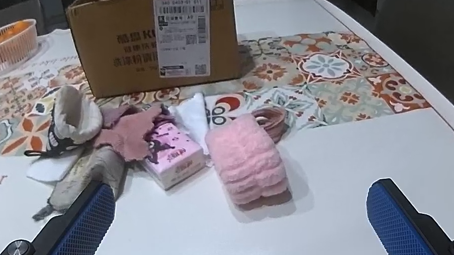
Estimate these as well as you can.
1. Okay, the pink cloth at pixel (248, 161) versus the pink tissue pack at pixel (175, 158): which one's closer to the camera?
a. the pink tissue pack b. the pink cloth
b
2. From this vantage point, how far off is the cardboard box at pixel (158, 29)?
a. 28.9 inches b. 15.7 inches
b
